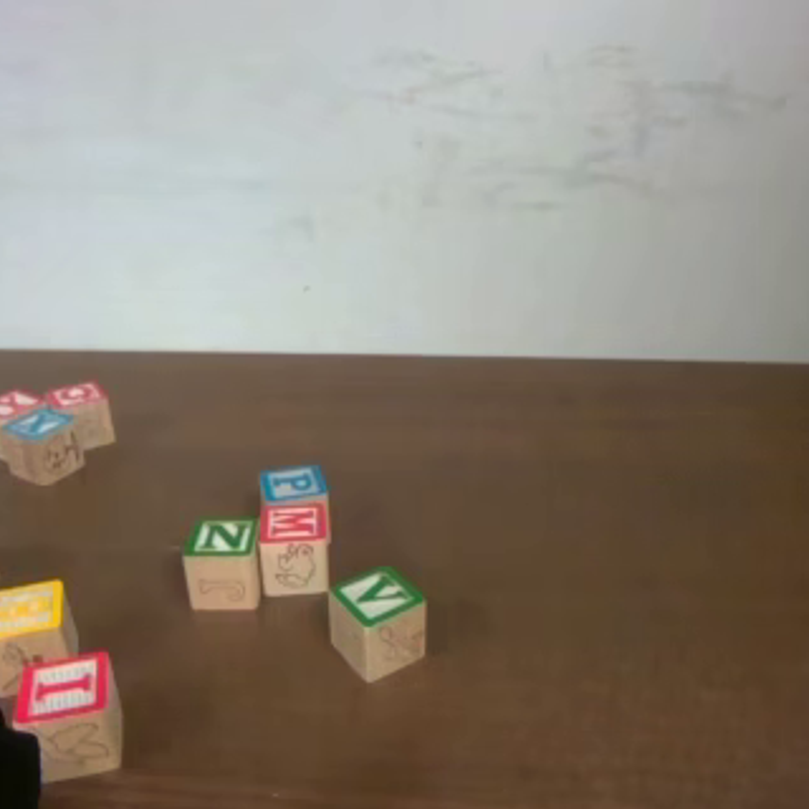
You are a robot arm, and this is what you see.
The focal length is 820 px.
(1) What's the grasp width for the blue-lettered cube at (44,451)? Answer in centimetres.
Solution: 4.1cm
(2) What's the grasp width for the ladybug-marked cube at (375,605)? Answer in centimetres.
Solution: 4.2cm
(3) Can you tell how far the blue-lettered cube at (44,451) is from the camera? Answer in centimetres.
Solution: 45.5cm
